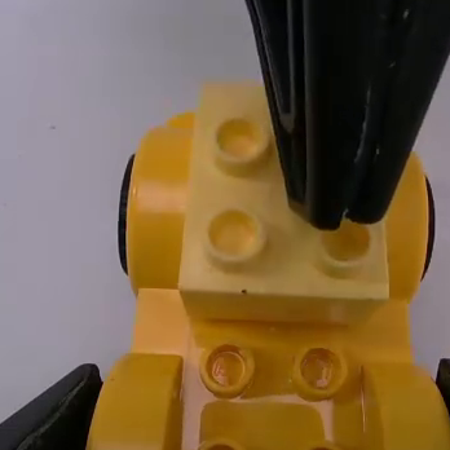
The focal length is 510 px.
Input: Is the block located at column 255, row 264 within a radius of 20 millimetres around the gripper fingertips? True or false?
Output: false
